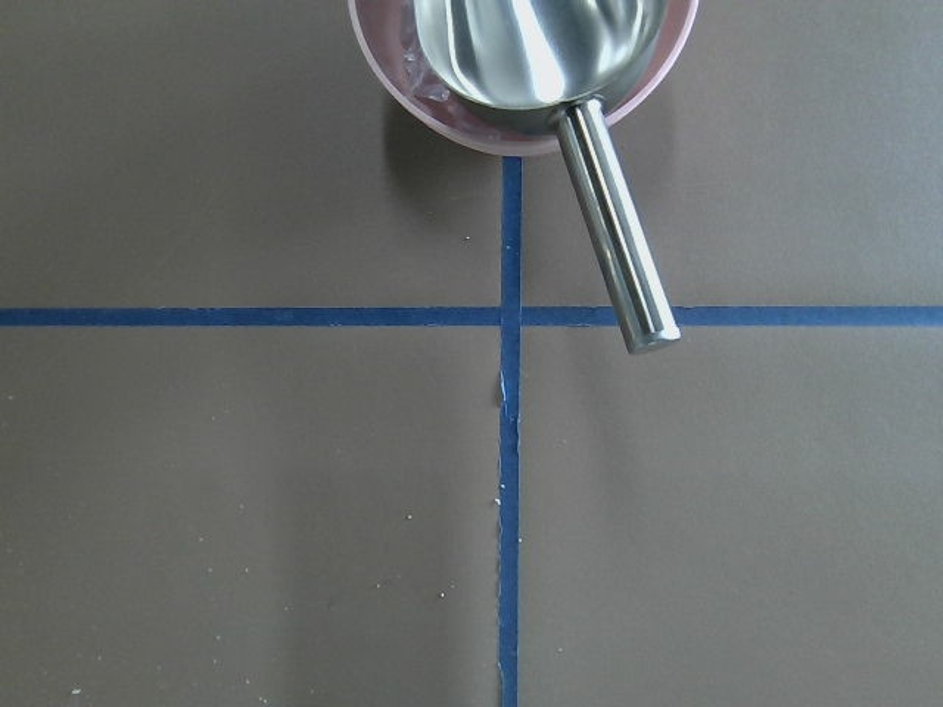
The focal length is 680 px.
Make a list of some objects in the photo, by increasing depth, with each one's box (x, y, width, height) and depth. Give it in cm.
- metal scoop: [414, 0, 267, 354], 27.1 cm
- pink bowl: [348, 0, 350, 156], 30.8 cm

